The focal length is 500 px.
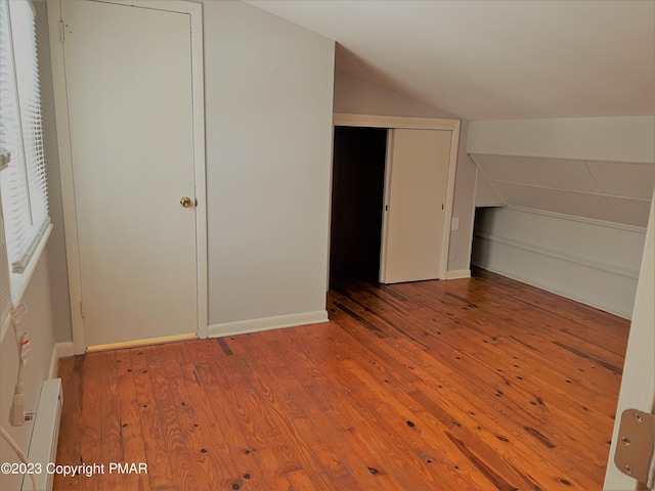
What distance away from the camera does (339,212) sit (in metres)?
5.35

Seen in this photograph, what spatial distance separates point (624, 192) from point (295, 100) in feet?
8.16

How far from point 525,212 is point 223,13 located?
3.46 meters

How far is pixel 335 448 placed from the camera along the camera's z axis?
2299 millimetres

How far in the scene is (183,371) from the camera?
3.00 m

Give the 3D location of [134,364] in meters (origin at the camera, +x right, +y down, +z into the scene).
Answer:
(-1.19, 0.74, 3.08)

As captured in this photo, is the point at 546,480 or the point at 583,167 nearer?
the point at 546,480

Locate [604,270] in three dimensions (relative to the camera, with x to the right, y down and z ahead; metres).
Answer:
(2.39, 0.22, 4.30)

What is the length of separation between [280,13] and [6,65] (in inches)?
74.4

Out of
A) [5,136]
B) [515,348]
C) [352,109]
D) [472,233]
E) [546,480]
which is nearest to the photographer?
[5,136]

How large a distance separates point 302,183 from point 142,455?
80.7 inches

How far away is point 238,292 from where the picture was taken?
3553 millimetres

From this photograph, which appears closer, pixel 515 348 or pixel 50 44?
pixel 50 44

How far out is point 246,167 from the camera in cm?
339

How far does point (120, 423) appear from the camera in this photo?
2.45 metres

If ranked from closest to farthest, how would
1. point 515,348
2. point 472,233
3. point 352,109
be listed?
point 515,348, point 352,109, point 472,233

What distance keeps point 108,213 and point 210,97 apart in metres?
0.97

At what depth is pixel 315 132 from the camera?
11.7 ft

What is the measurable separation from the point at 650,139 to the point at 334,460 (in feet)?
8.69

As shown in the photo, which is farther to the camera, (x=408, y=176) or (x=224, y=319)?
(x=408, y=176)

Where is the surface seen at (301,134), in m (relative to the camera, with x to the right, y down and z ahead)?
(-0.18, -0.78, 3.50)

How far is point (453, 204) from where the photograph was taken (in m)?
4.97

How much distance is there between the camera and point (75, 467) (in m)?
2.13
